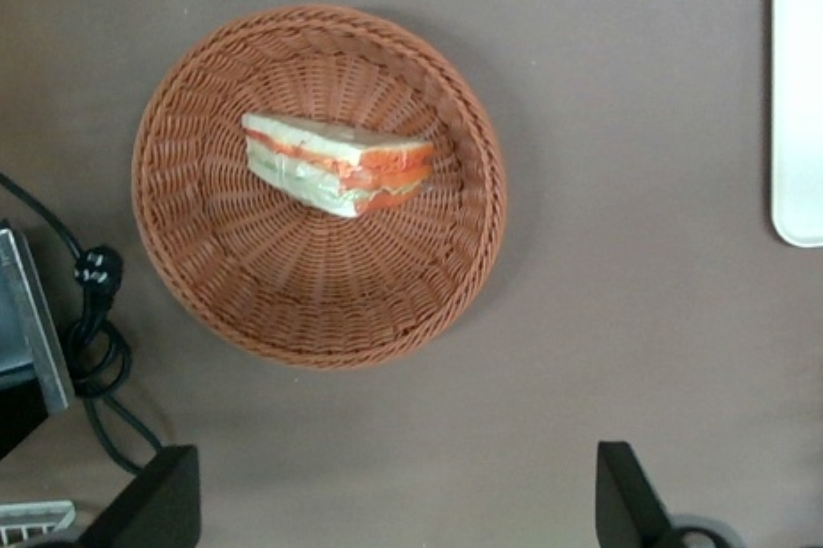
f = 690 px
<question>What's the camera depth reading for the round reddish-brown wicker basket seen at 208,262? I need it in inches. Answer in a sentence.</question>
<answer>The round reddish-brown wicker basket seen at 208,262 appears at a camera distance of 22.4 in.</answer>
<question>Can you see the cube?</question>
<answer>No.</answer>
<question>is there a sandwich here</question>
<answer>Yes.</answer>
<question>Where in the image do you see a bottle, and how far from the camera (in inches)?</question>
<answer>I don't see any bottle in this image.</answer>
